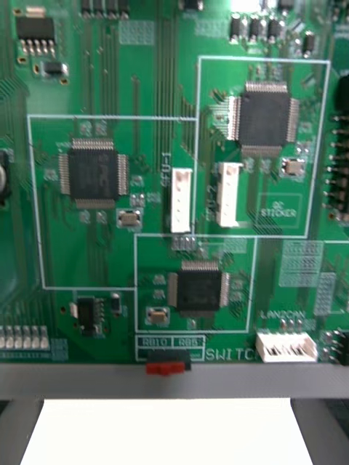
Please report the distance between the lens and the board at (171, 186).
5.8 centimetres
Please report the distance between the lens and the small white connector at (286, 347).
6.5 centimetres
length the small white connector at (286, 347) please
1.3 centimetres
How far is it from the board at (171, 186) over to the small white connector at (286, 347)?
4.5 centimetres
